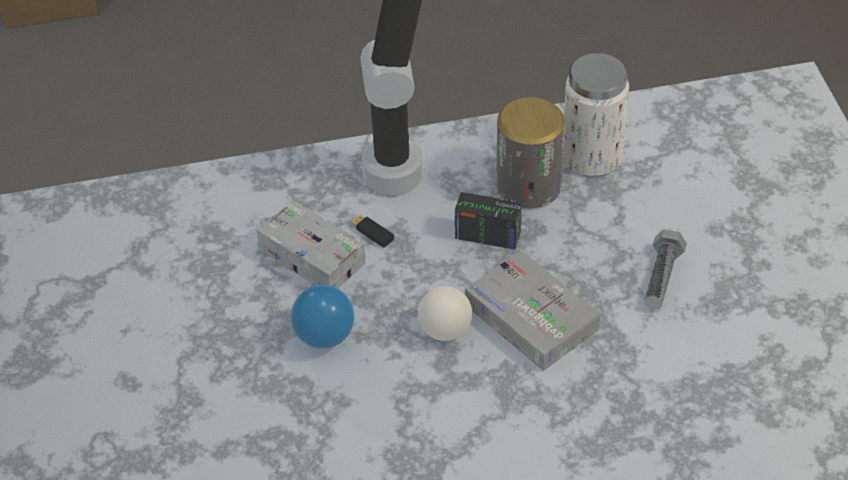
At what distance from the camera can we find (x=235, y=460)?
1.573 metres

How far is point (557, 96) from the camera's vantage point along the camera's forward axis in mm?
3146

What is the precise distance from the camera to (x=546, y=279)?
1.684 m

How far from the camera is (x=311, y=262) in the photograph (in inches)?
66.93

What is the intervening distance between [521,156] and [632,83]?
148.9 cm

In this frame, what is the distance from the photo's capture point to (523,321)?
164.6cm

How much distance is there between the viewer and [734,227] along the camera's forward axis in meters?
1.765

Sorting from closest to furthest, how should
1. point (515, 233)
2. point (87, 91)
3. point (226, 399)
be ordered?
point (226, 399) → point (515, 233) → point (87, 91)

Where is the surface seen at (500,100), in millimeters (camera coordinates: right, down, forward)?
(152, -277, 3142)

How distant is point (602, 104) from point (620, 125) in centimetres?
5.0

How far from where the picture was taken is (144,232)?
1.783 m

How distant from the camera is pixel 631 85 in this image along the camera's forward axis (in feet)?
10.373

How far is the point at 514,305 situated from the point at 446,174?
234 millimetres

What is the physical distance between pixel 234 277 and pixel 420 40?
161.3 cm

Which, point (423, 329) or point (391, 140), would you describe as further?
point (391, 140)

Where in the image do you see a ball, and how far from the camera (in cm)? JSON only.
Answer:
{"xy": [322, 316], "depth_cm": 161.8}

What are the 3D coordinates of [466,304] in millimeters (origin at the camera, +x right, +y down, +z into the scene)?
(44, 67, 1641)

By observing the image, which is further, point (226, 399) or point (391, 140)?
point (391, 140)

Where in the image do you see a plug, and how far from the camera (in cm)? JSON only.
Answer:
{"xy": [373, 231], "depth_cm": 176.1}
